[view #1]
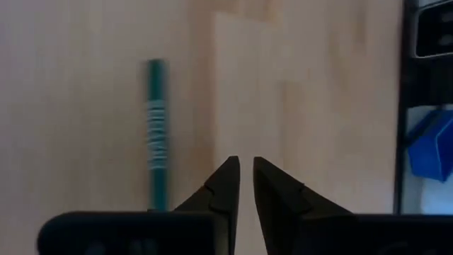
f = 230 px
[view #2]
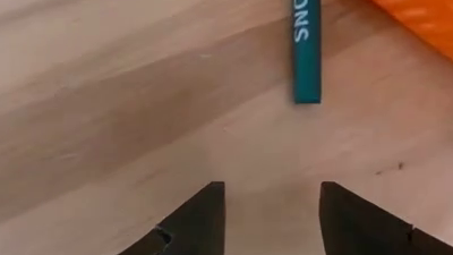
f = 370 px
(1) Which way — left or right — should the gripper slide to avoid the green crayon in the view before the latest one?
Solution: right
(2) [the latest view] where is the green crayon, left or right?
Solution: right
